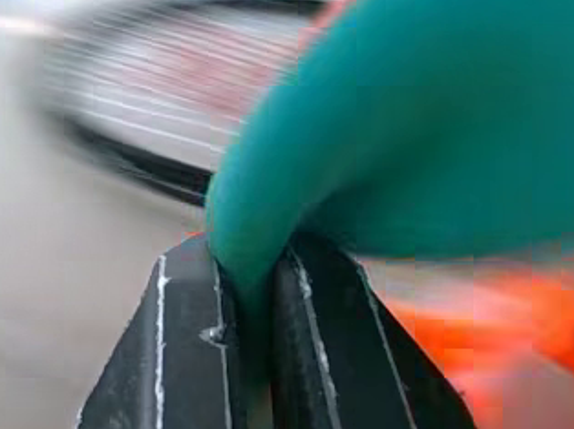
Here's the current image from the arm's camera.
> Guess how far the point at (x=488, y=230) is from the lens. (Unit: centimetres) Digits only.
9.4
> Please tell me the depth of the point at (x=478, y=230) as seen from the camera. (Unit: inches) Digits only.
3.7
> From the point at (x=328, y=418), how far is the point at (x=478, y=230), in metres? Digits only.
0.039
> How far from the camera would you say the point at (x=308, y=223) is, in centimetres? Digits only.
8.9
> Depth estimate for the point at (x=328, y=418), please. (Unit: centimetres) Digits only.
6.4
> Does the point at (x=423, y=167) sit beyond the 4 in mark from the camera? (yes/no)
no
